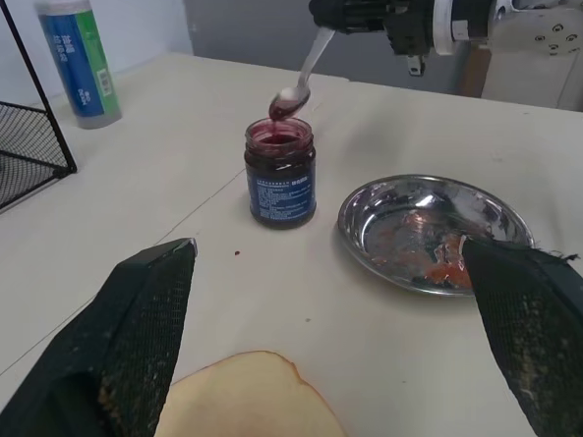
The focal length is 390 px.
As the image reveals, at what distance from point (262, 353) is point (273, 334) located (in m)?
0.02

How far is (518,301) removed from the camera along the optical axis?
0.247 feet

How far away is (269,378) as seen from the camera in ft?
0.68

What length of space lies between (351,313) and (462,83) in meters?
0.68

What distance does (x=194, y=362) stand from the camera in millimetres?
228

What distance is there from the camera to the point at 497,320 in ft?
0.27

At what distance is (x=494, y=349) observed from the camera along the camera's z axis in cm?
8.6

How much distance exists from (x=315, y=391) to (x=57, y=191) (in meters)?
0.33

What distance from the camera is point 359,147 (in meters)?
0.43

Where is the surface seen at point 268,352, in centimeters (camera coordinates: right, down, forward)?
(-1.3, 7.7, 22.4)

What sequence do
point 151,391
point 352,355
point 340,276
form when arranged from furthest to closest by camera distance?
1. point 340,276
2. point 352,355
3. point 151,391

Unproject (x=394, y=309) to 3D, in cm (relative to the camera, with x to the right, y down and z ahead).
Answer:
(6.8, 6.0, 25.3)

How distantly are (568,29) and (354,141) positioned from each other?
0.784 ft

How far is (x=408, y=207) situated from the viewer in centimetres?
32.8

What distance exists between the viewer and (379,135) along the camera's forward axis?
0.45 m

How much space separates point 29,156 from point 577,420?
530 millimetres

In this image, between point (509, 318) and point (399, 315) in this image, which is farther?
point (399, 315)

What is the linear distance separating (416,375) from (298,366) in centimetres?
6.7

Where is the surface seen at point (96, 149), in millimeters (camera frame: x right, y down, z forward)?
(-228, -81, 454)

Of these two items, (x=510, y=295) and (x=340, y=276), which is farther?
(x=340, y=276)

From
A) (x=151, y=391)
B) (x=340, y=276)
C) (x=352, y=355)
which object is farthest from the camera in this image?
(x=340, y=276)

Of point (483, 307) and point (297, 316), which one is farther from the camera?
point (297, 316)

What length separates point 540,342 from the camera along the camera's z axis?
6.9 cm
